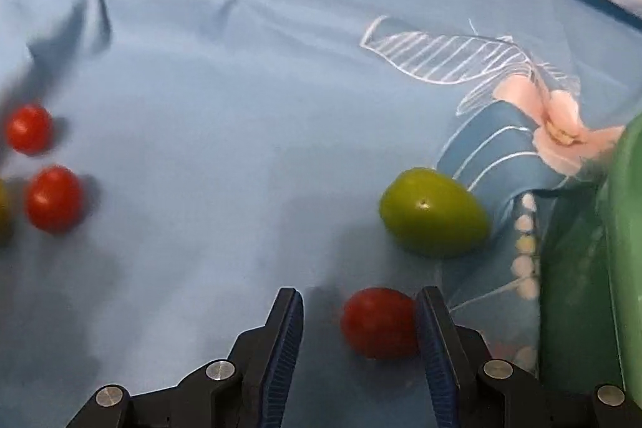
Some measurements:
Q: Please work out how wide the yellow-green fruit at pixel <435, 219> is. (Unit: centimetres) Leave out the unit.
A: 4.1
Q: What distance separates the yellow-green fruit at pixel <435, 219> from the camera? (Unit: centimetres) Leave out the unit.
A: 14.3
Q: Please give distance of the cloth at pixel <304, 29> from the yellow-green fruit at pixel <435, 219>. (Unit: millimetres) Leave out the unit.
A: 134
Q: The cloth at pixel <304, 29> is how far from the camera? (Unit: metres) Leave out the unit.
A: 0.201
